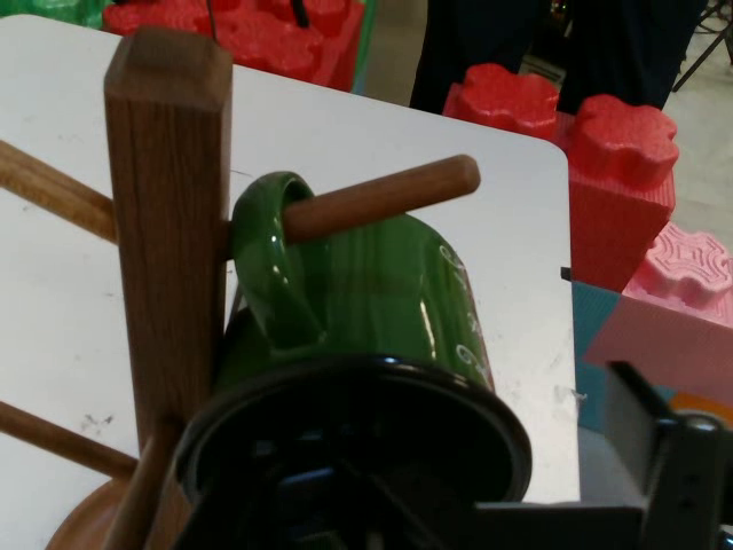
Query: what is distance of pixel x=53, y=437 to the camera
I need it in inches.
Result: 9.1 inches
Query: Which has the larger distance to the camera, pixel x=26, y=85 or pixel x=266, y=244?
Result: Pixel x=26, y=85
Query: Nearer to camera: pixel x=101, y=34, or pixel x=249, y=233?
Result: Pixel x=249, y=233
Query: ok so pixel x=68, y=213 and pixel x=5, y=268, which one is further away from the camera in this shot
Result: Pixel x=5, y=268
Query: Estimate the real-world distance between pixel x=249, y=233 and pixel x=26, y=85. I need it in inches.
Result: 22.4 inches
